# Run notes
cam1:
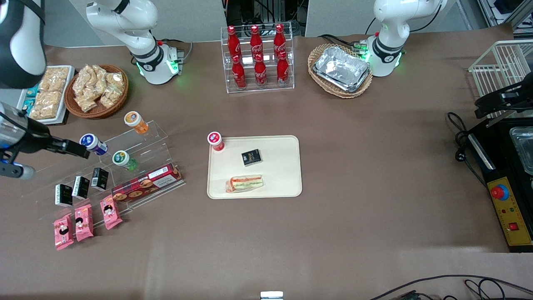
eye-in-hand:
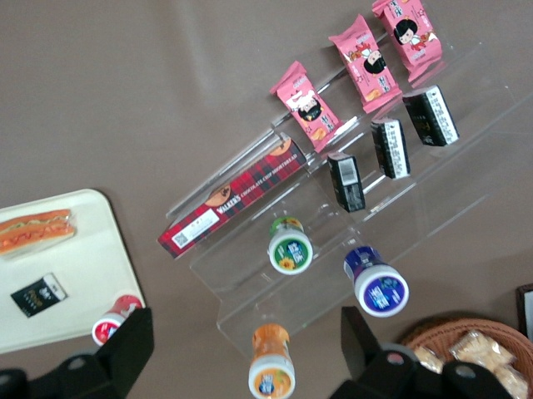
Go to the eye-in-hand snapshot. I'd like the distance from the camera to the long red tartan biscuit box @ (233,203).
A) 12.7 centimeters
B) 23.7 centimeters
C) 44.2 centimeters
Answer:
C) 44.2 centimeters
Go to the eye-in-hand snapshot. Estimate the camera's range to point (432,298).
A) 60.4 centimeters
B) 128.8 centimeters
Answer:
A) 60.4 centimeters
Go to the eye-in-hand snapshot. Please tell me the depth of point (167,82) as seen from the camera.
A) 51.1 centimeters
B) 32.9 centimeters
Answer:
A) 51.1 centimeters
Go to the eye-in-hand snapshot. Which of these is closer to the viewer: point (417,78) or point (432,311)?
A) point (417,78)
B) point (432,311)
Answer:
A) point (417,78)
